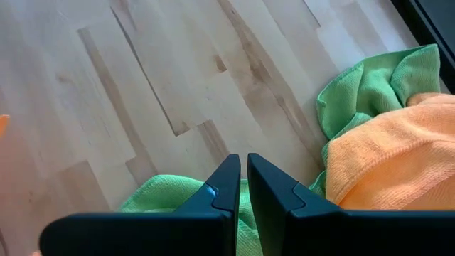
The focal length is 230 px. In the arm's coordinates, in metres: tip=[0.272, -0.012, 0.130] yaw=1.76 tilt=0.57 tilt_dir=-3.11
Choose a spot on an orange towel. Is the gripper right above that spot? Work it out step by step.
Orange towel: at (391, 161)
Where the gripper would land: (222, 170)
Error right in the picture ≈ 0.149 m
Error up in the picture ≈ 0.007 m
Picture right, in the arm's axes = (cos(yaw), sin(yaw)) = (cos(1.76), sin(1.76)) = (-0.188, 0.982)
Picture up, in the arm's axes = (-sin(yaw), cos(yaw)) = (-0.982, -0.188)
Move = error right × picture right + error up × picture up = 0.149 × (-0.188, 0.982) + 0.007 × (-0.982, -0.188) = (-0.035, 0.145) m
New position = tip + move = (0.272, -0.012) + (-0.035, 0.145) = (0.237, 0.133) m
Distance to move = √((-0.035)² + 0.145²) = 0.149 m
Lined up (within 0.02 m)? 0.149 ≥ 0.02, so no
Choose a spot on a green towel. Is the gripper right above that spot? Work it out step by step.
Green towel: at (370, 91)
Where the gripper would land: (222, 170)
Error right in the picture ≈ 0.177 m
Error up in the picture ≈ 0.093 m
Picture right, in the arm's axes = (cos(yaw), sin(yaw)) = (cos(1.76), sin(1.76)) = (-0.188, 0.982)
Picture up, in the arm's axes = (-sin(yaw), cos(yaw)) = (-0.982, -0.188)
Move = error right × picture right + error up × picture up = 0.177 × (-0.188, 0.982) + 0.093 × (-0.982, -0.188) = (-0.125, 0.156) m
New position = tip + move = (0.272, -0.012) + (-0.125, 0.156) = (0.147, 0.144) m
Distance to move = √((-0.125)² + 0.156²) = 0.200 m
Lined up (within 0.02 m)? 0.200 ≥ 0.02, so no
